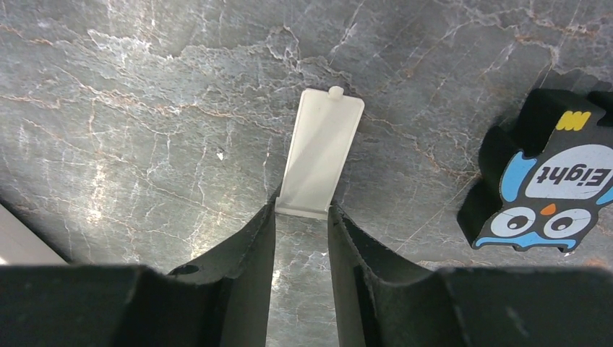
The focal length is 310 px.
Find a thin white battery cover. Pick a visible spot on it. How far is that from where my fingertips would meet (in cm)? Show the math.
Where the fingertips would meet: at (301, 209), depth ≈ 15.0 cm
Thin white battery cover: at (322, 152), depth ≈ 13.1 cm
Ahead = object depth − fingertip depth = 13.1 − 15.0 = -1.9 cm
Right of the fingertips ≈ 0.9 cm
Down from the fingertips ≈ -2.6 cm
Total distance = √(ahead² + right² + down²) = √((-1.9)² + 0.9² + (-2.6)²) = 3.3 cm
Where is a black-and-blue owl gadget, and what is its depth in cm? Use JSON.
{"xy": [542, 196], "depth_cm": 12.0}
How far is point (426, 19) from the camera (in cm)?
10.1
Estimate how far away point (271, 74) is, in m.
0.112
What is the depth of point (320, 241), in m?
0.165
